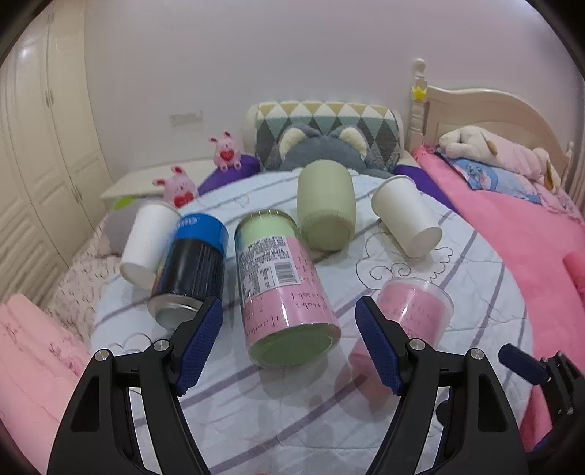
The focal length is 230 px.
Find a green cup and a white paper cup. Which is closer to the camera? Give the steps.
Green cup: at (325, 208), depth ≈ 23.1 cm
White paper cup: at (146, 241), depth ≈ 20.8 cm
Depths: 20.8 < 23.1
Closer: white paper cup
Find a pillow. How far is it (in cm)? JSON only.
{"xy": [325, 128], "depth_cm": 88.6}
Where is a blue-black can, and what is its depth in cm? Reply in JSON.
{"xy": [194, 267], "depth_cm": 17.3}
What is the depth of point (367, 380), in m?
0.14
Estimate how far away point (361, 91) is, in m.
0.90
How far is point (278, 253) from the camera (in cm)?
17.1
